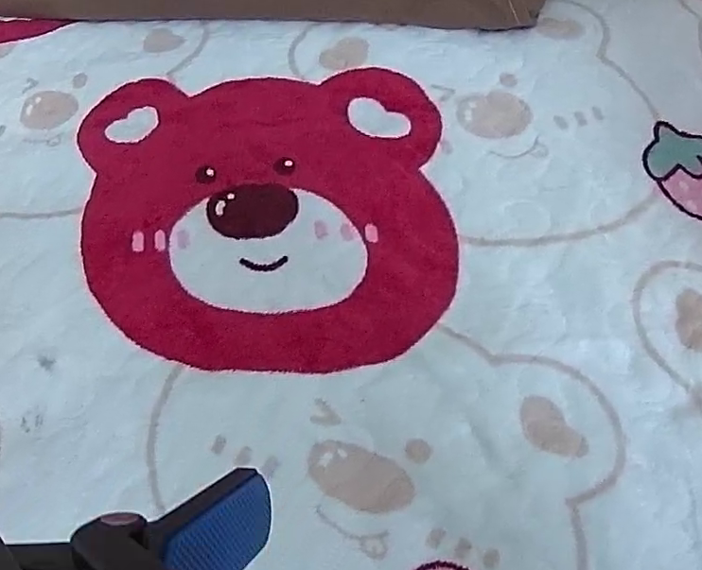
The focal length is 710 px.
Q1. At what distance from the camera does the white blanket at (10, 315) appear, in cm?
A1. Around 40.1 cm.

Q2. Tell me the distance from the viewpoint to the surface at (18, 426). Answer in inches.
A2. Maybe 14.3 in.

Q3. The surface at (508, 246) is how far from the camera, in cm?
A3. Its depth is about 39.0 cm.

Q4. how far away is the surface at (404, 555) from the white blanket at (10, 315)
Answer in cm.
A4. Best guess: 27.3 cm.

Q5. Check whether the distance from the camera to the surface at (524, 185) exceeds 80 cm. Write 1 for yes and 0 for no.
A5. 0

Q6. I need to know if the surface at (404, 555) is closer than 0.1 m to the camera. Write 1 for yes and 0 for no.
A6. 0

